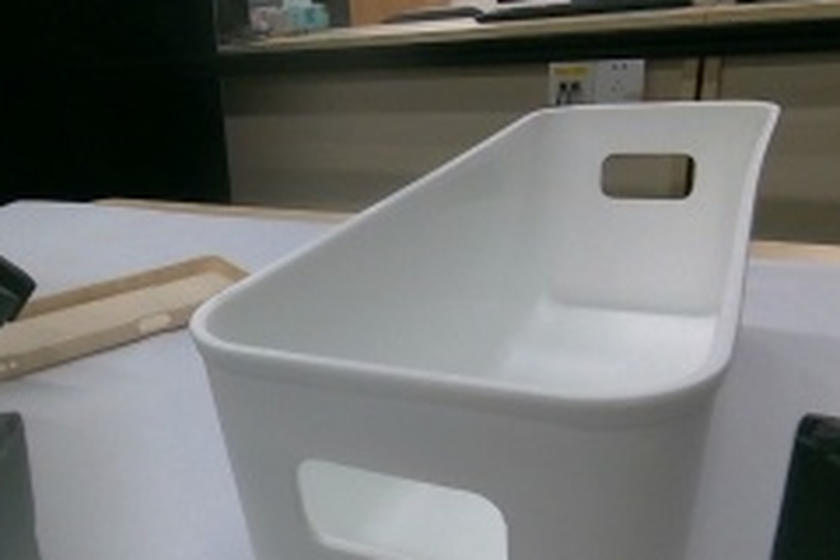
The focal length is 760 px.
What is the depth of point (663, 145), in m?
0.33
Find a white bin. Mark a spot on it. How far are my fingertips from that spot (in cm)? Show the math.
Where the fingertips would meet: at (391, 431), depth: about 11.2 cm
White bin: at (502, 404), depth: about 11.5 cm
Ahead = object depth - fingertip depth = 11.5 - 11.2 = 0.3 cm
Right of the fingertips: about 1.7 cm
Down from the fingertips: about -0.4 cm
Straight-line distance = sqrt(ahead^2 + right^2 + down^2) = sqrt(0.3^2 + 1.7^2 + (-0.4)^2) = 1.8 cm
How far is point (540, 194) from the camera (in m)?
0.35
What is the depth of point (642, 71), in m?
1.35
